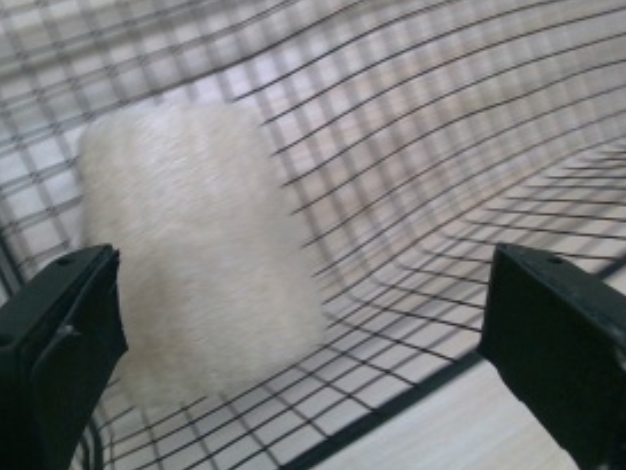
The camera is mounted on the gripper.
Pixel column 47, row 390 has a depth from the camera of 6 centimeters.
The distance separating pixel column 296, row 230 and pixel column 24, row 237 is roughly 10 centimeters.
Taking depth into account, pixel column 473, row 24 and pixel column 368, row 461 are 21 centimeters apart.
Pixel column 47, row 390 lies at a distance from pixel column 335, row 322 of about 16 centimeters.
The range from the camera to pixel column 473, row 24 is 24 centimeters.
